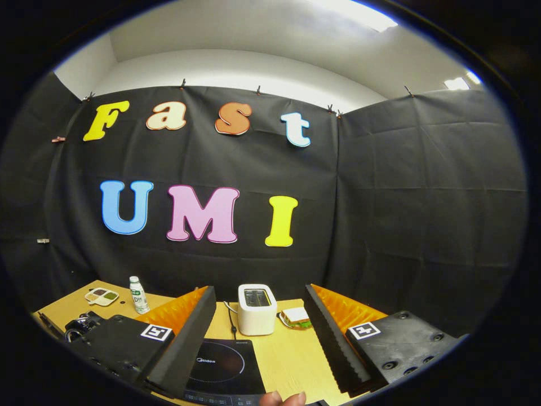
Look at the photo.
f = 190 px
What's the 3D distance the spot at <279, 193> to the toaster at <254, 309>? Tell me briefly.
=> approx 74.4 centimetres
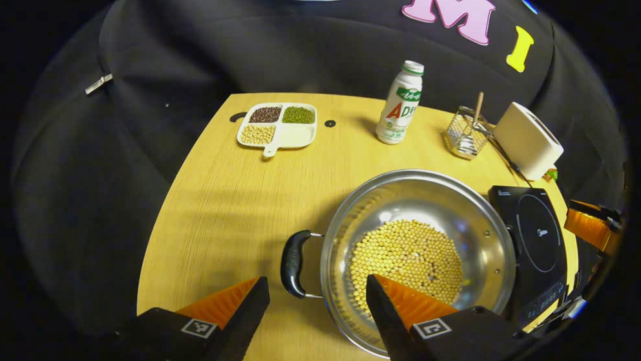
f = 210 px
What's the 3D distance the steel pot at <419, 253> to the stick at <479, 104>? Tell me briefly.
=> approx 44.6 centimetres
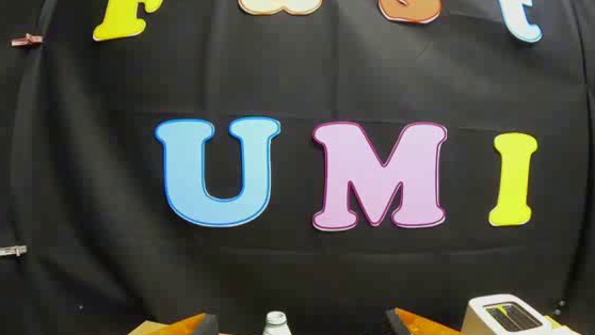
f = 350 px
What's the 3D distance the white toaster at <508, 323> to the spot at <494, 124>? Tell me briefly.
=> approx 62.9 centimetres
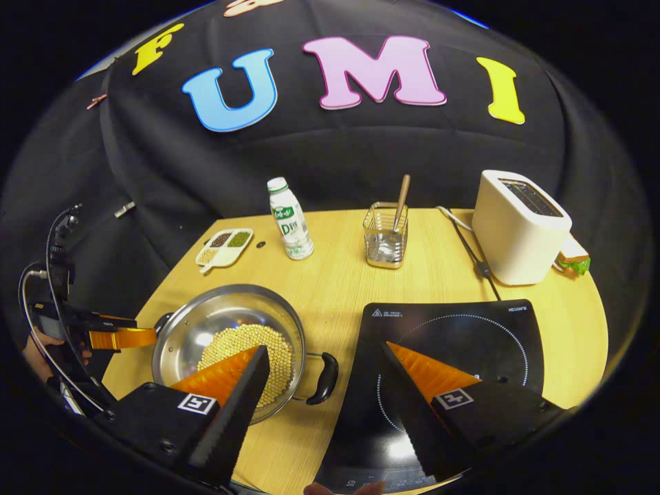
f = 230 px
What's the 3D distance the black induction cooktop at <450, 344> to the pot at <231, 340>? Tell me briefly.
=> approx 34.0 centimetres
